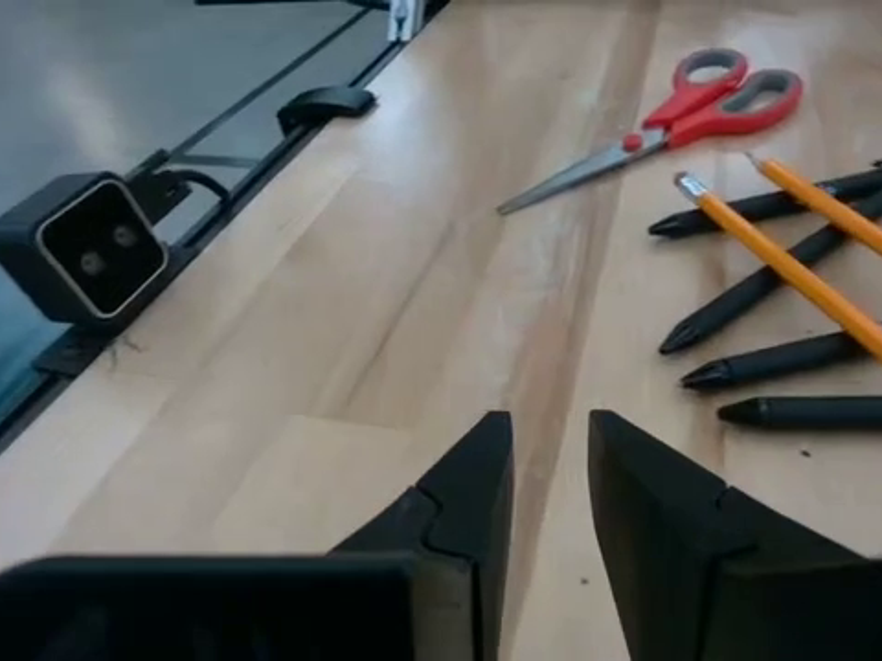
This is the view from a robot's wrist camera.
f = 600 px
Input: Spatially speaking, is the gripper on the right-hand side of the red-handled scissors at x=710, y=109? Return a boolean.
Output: false
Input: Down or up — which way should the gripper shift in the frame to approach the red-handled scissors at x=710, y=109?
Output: up
